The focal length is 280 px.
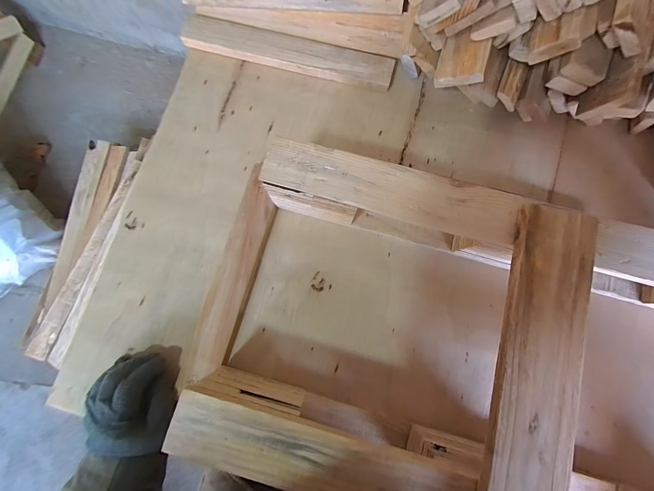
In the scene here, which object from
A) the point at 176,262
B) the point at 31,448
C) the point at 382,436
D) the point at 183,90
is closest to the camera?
the point at 382,436

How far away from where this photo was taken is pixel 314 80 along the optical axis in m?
0.465

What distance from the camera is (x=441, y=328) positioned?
0.405 metres

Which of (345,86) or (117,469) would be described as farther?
(345,86)

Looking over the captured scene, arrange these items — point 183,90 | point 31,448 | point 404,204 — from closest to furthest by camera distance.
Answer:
1. point 404,204
2. point 183,90
3. point 31,448

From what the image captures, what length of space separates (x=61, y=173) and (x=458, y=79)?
1535 mm

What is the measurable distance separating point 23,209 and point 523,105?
1311 mm

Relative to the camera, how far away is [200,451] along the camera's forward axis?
0.270 meters

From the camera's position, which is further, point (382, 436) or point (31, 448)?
point (31, 448)

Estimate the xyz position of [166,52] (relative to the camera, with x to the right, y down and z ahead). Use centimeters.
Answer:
(-67.2, -80.6, 117.5)

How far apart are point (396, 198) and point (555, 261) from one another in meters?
0.174

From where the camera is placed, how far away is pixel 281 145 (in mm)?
321

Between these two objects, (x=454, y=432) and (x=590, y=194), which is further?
(x=590, y=194)

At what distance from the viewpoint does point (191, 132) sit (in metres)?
0.447

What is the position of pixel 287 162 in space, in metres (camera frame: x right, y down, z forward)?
(-0.045, -0.094, 0.320)

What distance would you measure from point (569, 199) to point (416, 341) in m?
0.322

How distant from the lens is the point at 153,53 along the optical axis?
1.174m

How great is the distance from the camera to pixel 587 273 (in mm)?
286

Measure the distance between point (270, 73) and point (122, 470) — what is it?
0.575 metres

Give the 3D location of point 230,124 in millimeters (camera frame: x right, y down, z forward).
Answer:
(-155, -195, 454)

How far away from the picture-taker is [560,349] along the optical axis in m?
0.275

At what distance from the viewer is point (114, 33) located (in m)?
1.154

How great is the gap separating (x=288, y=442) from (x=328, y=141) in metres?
0.397
